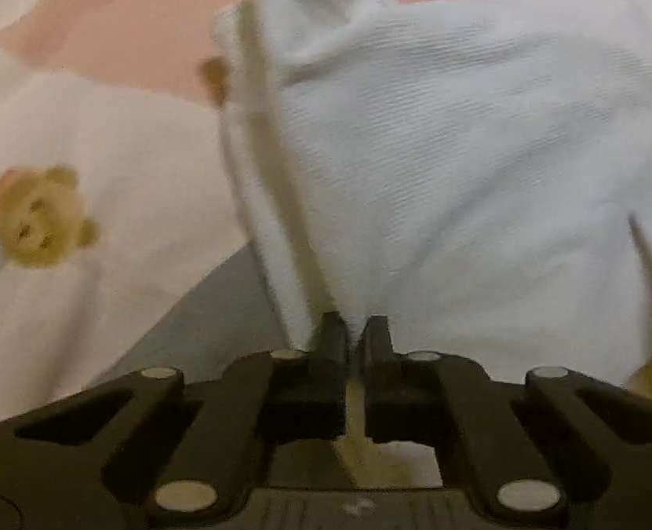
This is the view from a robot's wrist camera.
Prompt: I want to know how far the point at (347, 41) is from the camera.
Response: 149 millimeters

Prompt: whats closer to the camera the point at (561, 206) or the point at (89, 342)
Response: the point at (89, 342)

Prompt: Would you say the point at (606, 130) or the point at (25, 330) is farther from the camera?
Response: the point at (606, 130)

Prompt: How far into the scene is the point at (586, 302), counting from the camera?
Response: 172 millimeters

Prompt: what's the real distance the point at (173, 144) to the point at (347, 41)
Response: 61 millimeters

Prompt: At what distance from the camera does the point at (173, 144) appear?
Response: 169 millimeters

